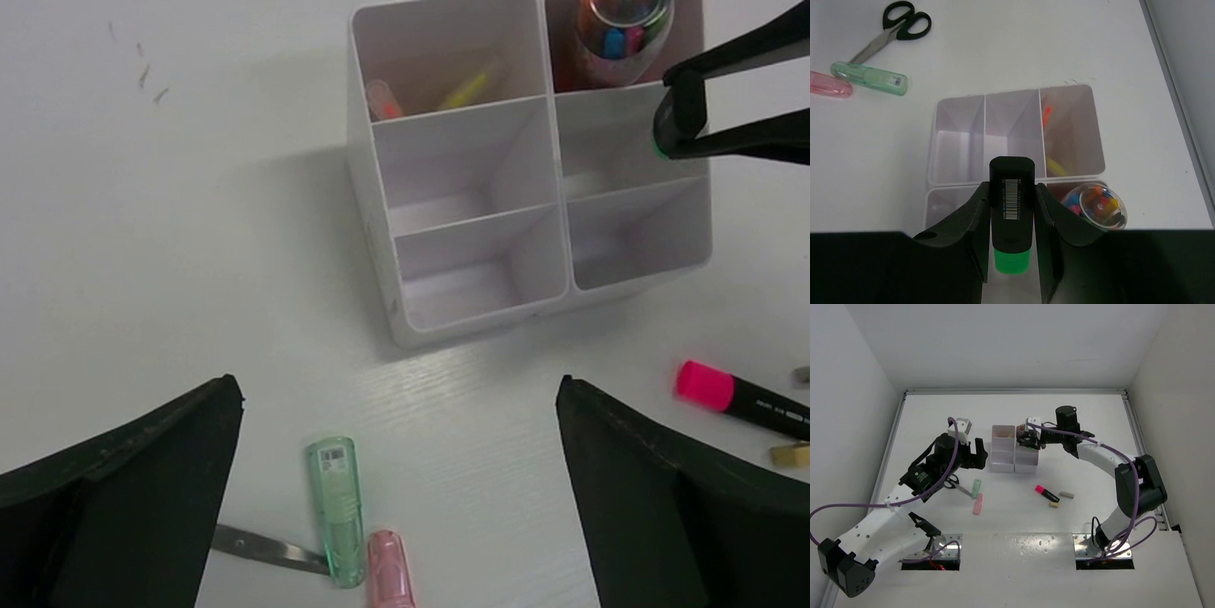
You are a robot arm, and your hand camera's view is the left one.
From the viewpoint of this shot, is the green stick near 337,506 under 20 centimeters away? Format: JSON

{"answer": false}

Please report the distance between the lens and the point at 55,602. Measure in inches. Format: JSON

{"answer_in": 3.0}

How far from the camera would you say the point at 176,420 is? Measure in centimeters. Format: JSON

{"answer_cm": 11.3}

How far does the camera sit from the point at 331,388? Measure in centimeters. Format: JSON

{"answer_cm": 35.9}

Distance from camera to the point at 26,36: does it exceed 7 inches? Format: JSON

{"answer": true}

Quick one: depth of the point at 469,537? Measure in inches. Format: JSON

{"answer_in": 13.7}

